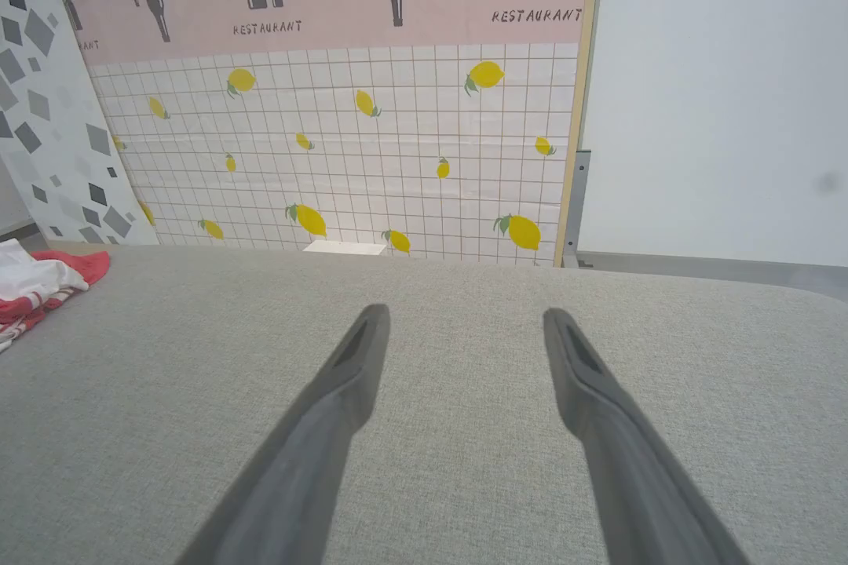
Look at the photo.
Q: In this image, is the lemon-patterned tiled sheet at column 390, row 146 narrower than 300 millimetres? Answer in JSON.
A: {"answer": false}
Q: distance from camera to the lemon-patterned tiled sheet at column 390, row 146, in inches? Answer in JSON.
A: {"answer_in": 36.5}
